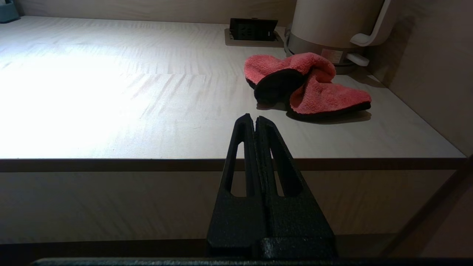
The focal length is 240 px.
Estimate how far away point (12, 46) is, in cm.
45.2
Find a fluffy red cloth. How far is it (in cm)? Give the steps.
Pixel: (291, 80)
Edge pixels: (306, 53), (309, 117)
Size in the image = √((309 − 306)² + (117 − 53)²) = 64 px
True size ≈ 8.6 cm
Distance from the camera = focal length × true size / size in the image = 240 × 8.6 / 64 = 32.2 cm
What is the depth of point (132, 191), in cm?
27.1
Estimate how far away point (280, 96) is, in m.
0.32
